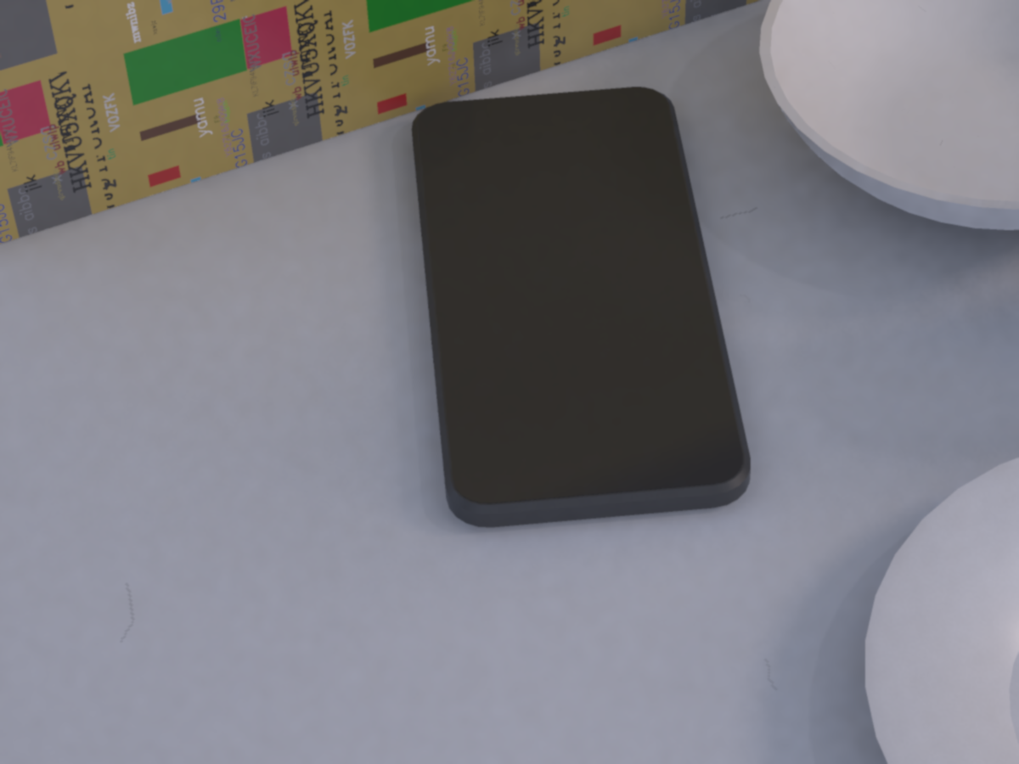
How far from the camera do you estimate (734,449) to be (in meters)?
0.564

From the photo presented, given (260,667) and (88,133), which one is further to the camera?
(88,133)

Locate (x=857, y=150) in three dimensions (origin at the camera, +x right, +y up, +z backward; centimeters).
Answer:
(9.6, 6.4, -64.2)

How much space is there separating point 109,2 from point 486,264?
0.388 feet

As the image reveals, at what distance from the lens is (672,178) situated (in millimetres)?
633

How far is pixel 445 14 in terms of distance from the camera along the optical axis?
0.648 meters

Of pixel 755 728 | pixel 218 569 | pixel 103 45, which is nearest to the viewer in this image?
pixel 755 728

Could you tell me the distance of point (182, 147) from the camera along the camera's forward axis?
639mm

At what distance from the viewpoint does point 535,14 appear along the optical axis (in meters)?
0.663

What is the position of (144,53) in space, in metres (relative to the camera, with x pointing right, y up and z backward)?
(-0.096, 0.087, -0.612)

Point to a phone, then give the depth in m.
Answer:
[572, 311], 0.598 m

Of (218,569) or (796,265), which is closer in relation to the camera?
(218,569)

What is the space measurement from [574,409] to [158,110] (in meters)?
0.146

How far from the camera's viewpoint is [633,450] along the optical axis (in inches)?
22.24

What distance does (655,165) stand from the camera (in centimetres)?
63.7

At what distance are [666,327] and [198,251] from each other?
0.432 ft

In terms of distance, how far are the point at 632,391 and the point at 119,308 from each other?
141mm

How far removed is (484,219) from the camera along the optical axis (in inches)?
24.56
